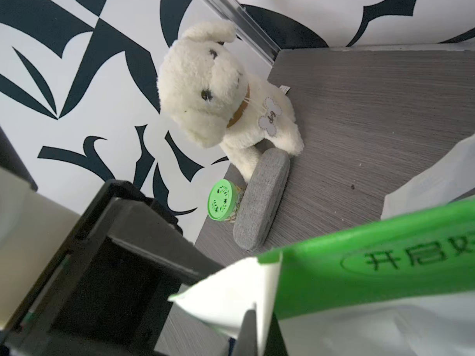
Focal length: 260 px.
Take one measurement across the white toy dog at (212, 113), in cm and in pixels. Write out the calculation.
Actual span ≈ 13.2 cm
Opposite edges: (186, 133), (260, 79)
Span in the image = √((260 − 186)² + (133 − 79)²) = 92 px
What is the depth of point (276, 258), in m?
0.076
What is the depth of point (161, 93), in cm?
32.9
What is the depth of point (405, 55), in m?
0.351
